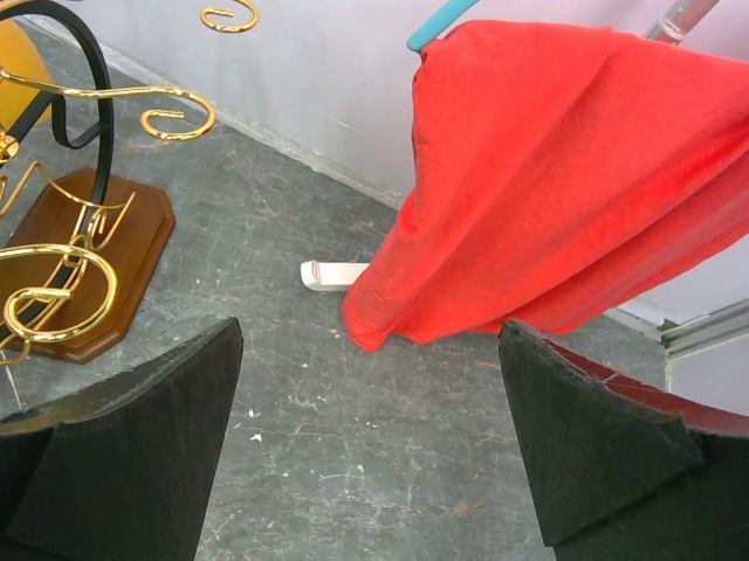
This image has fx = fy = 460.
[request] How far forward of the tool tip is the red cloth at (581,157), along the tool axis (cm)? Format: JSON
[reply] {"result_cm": 17.9}
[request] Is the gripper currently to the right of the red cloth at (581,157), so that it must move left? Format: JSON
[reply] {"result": false}
